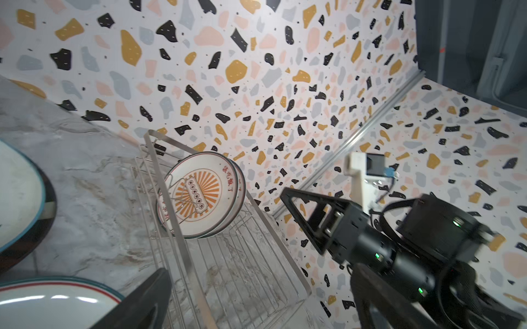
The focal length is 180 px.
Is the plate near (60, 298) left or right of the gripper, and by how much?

left by 0.200 m

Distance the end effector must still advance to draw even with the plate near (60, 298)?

0.054 m

